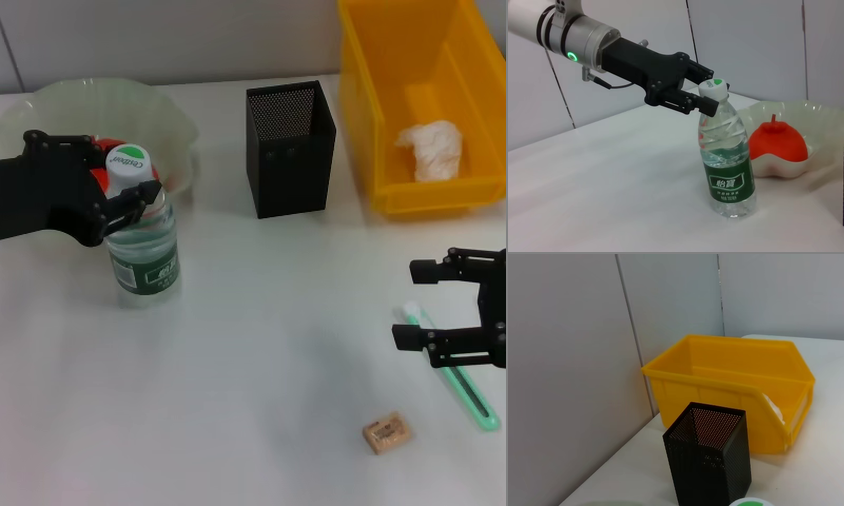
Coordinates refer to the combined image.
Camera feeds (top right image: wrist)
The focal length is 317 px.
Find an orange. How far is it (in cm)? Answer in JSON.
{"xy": [778, 144], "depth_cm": 46.2}
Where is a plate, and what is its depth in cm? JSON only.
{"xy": [807, 113], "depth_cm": 56.5}
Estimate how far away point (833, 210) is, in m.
0.393
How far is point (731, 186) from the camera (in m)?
0.391
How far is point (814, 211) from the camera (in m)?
0.399
